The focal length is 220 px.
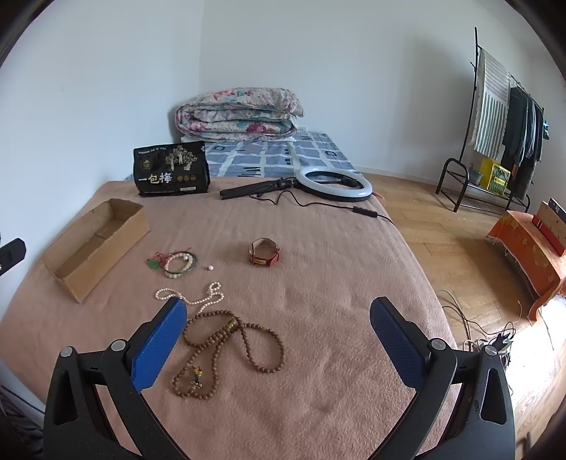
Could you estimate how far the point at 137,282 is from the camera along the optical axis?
32.1 centimetres

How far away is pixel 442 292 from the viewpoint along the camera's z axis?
717 mm

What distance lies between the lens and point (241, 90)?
1.009 m

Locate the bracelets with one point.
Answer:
[179, 264]

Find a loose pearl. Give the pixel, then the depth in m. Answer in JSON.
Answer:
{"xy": [210, 268], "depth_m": 0.362}

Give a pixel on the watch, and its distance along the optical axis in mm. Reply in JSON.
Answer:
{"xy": [265, 251], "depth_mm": 404}

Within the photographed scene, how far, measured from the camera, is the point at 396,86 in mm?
1264

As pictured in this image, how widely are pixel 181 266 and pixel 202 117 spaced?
40.92 inches

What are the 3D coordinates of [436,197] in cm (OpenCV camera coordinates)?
(134.7, -32.0, 149.1)

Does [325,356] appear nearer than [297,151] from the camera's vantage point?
Yes

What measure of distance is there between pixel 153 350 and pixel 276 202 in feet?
1.690

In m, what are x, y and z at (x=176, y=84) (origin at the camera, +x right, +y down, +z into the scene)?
(-0.642, -0.936, 1.003)

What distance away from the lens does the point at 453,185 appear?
1.626 m

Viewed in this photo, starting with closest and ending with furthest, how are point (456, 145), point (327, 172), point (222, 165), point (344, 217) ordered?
point (344, 217), point (327, 172), point (222, 165), point (456, 145)

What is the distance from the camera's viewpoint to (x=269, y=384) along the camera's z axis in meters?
0.216

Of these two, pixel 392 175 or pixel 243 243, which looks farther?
pixel 392 175

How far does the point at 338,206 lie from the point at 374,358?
405mm

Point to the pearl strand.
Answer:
(215, 295)

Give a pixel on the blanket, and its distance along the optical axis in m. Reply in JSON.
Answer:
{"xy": [318, 389], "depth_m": 0.211}

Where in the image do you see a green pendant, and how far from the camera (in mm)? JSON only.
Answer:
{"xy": [152, 264], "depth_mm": 360}

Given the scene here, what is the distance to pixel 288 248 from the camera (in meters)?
0.419

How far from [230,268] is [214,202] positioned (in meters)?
0.251

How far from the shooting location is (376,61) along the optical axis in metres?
1.162
